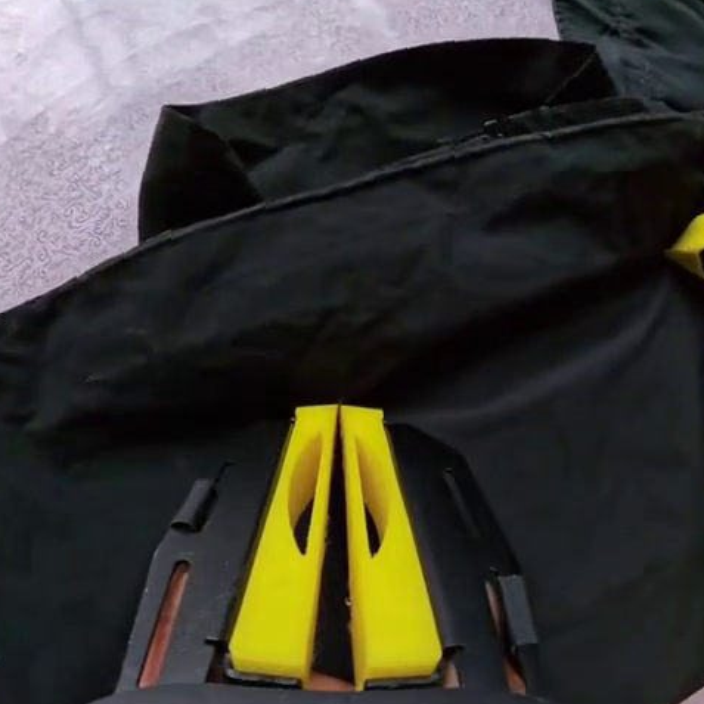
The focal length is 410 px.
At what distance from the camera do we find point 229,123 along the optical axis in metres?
0.19

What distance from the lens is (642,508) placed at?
6.80 inches

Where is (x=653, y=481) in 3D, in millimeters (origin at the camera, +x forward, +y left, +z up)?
(175, -158, -60)

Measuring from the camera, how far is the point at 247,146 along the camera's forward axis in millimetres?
191

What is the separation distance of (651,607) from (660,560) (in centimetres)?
2.7

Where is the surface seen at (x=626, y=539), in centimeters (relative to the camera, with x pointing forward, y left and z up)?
(16.9, -14.2, -8.8)

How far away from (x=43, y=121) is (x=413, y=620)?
30.3cm

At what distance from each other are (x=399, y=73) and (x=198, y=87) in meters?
0.11

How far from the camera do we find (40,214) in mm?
184

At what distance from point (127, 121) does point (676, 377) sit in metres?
0.33

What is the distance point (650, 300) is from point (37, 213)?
333 millimetres

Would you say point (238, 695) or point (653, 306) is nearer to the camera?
point (238, 695)

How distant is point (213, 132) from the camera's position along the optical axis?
0.17m

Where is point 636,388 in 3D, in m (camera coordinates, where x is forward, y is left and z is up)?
(0.180, -0.143, -0.013)

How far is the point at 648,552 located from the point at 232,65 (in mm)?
353

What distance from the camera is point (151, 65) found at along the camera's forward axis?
20.1 cm

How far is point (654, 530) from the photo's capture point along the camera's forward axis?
0.17 metres

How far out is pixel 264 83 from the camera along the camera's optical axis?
20.6 cm

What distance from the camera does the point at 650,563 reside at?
6.66 inches
